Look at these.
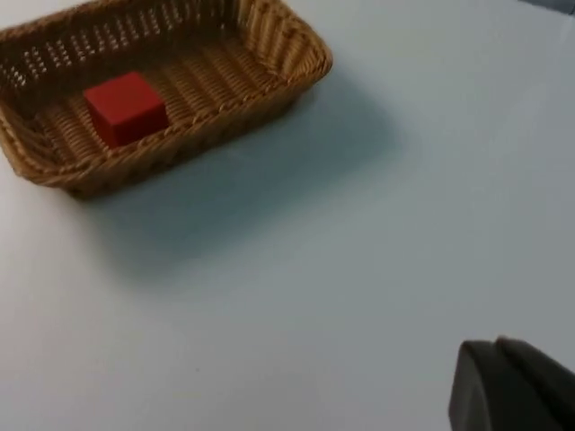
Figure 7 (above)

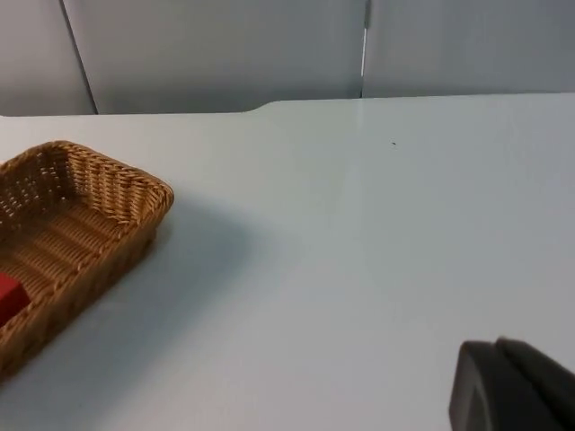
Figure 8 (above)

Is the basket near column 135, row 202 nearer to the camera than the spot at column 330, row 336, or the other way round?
The spot at column 330, row 336.
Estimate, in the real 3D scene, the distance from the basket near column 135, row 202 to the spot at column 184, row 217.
Around 0.060 m.
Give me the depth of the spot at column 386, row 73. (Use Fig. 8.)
Around 0.794 m.
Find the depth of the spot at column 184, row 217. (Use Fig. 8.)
Around 0.610 m.
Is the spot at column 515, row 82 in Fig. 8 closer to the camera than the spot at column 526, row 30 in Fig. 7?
No.
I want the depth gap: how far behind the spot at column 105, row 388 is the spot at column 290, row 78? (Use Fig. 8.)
Around 0.341 m.
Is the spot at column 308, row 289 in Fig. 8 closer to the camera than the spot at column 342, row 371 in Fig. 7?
No.
